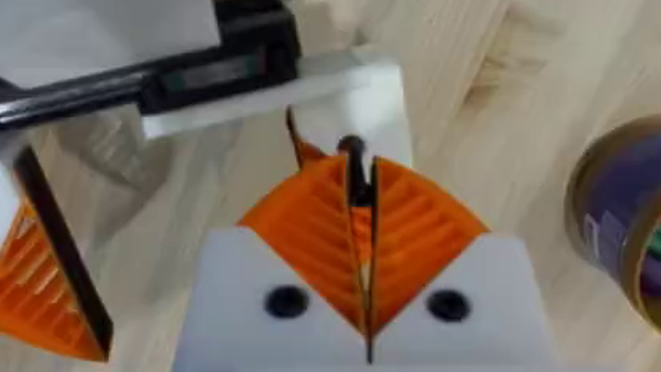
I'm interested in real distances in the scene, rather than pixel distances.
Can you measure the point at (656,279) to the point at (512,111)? Approx. 16.0 cm.
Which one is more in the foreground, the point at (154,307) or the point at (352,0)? The point at (352,0).
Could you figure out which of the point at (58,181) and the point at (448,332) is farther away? The point at (58,181).
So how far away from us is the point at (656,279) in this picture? Approx. 41.8 cm.
